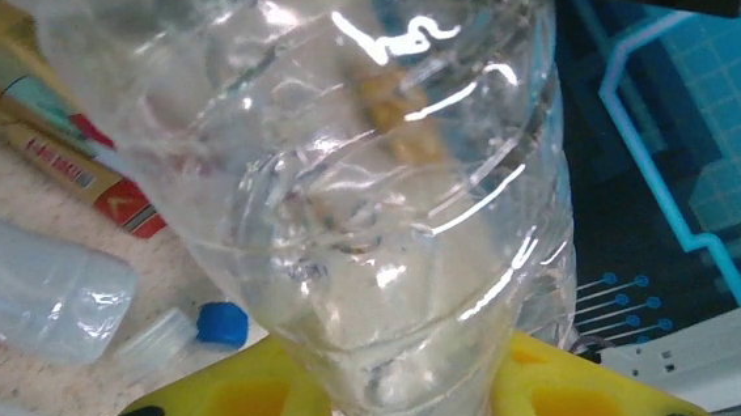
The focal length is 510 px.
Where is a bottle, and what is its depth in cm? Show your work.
Location: (58, 294)
Edge pixels: (28, 351), (65, 241)
Size in the image = sqrt((65 - 28)^2 + (351 - 241)^2) = 116 px
Actual size: about 5.0 cm
Depth = focal length * actual size / size in the image = 510 * 5.0 / 116 = 22.0 cm
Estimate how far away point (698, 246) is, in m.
0.674
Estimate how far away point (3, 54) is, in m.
0.247
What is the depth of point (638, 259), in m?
0.716
